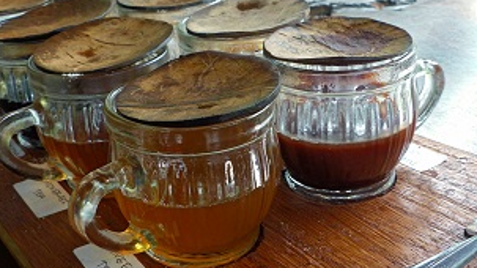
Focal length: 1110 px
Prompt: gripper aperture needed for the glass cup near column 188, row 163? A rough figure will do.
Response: 8 cm

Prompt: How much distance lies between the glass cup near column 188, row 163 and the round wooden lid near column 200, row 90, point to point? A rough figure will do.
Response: 3 cm

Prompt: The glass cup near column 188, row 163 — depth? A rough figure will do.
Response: 44 cm

